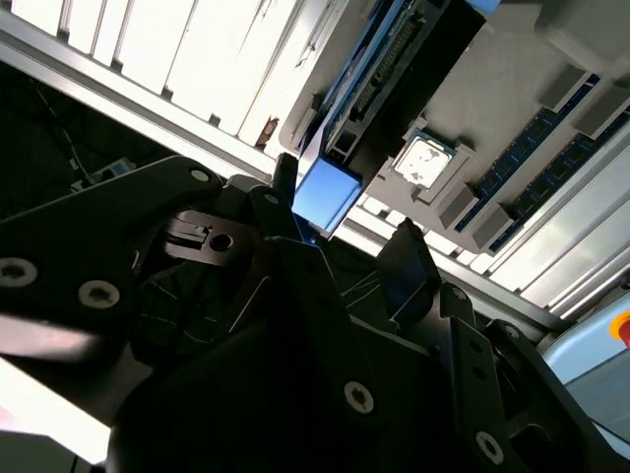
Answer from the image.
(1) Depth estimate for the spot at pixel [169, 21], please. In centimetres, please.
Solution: 26.9 cm
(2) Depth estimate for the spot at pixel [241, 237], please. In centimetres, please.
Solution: 10.7 cm
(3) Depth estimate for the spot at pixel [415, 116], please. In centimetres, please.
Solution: 14.2 cm
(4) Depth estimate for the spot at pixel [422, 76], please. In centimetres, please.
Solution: 13.5 cm
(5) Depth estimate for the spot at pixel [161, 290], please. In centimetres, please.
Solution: 146.4 cm
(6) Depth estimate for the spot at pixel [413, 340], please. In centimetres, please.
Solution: 11.1 cm
